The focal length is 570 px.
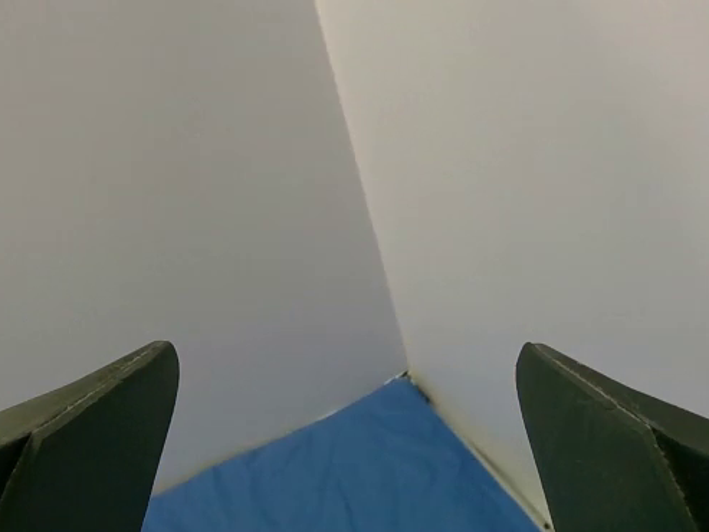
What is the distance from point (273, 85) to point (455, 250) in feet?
0.99

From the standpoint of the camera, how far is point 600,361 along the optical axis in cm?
47.6

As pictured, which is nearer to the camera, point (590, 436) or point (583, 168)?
point (590, 436)

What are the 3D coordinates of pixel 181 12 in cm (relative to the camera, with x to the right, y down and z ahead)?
(-19.3, -28.4, 63.2)

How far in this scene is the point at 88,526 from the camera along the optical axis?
0.10 metres

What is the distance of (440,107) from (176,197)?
0.35 meters

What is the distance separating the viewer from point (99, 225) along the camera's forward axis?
0.68m

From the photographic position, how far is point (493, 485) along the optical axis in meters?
0.74

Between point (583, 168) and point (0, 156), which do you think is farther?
point (0, 156)

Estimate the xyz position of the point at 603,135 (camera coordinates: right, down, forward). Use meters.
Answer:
(0.163, -0.086, 0.374)

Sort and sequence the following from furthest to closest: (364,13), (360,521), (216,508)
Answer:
(216,508) → (360,521) → (364,13)

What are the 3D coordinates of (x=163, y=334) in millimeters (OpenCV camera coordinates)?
(-260, 93, 765)

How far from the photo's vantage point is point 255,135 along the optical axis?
2.351 feet

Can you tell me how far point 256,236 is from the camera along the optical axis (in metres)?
0.77

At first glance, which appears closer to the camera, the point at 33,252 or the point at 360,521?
the point at 33,252

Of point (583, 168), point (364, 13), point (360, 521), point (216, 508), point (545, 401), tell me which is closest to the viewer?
point (545, 401)

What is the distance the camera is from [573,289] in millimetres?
471

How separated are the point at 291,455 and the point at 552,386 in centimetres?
79.2

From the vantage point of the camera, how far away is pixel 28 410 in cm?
9.4

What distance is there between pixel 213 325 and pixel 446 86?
0.47 m

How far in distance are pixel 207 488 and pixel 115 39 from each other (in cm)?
62.3

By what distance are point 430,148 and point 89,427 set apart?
52.8 cm

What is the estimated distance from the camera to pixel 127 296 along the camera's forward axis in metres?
0.73
